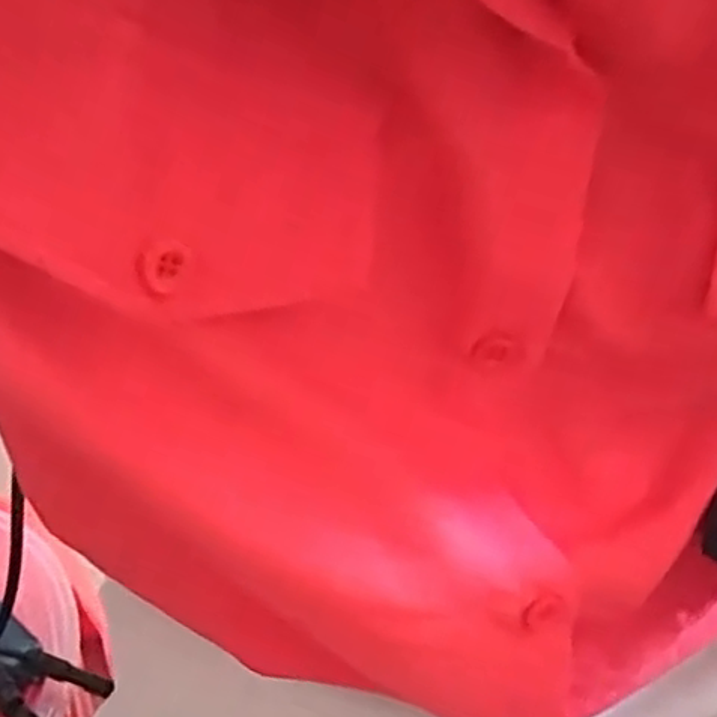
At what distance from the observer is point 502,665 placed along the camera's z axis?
25.4 centimetres

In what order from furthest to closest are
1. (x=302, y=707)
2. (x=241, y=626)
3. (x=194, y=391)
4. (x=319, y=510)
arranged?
1. (x=302, y=707)
2. (x=241, y=626)
3. (x=319, y=510)
4. (x=194, y=391)

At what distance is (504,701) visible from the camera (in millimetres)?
260

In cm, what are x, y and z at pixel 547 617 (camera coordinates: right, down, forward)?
(5.3, 7.3, 25.4)

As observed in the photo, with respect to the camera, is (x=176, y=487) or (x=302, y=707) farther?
(x=302, y=707)

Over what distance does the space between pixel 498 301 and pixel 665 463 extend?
0.091 metres

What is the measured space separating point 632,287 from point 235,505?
113 mm

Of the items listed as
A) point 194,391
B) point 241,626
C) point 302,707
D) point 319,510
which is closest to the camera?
point 194,391

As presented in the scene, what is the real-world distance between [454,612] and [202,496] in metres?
0.077

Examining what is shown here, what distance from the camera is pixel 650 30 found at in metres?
0.198

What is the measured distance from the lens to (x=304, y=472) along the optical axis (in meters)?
0.225

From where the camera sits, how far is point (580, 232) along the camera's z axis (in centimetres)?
22.8

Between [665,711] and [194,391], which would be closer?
[194,391]

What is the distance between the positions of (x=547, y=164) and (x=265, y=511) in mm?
107

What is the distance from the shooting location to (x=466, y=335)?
244 mm

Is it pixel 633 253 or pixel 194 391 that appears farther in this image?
pixel 633 253

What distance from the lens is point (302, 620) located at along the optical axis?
0.245 metres

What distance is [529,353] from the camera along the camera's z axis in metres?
0.248

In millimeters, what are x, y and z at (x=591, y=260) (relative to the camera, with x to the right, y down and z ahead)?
(57, -23, 232)

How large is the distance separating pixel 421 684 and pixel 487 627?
0.087 feet

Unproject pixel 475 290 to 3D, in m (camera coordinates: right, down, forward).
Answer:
(0.029, -0.017, 0.234)

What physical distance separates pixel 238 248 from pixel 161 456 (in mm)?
51

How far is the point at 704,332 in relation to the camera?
239 mm
